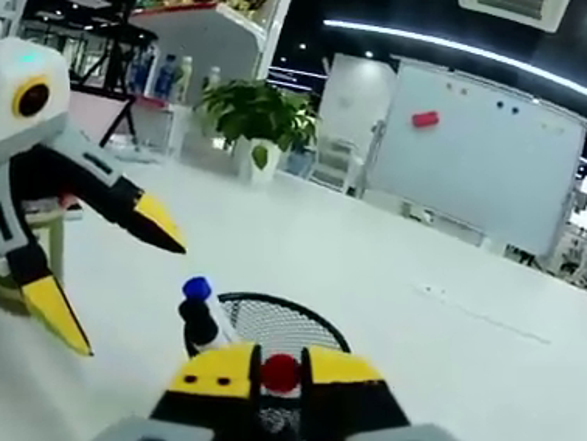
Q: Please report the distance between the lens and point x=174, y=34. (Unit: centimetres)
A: 123.7 centimetres.
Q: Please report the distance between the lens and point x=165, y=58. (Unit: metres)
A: 1.309 metres.
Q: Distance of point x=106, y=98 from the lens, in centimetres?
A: 61.5 centimetres.
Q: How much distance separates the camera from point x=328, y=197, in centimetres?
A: 111.7 centimetres.
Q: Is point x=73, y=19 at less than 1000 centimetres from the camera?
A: Yes.
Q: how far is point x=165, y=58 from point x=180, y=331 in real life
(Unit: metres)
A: 1.426 metres.
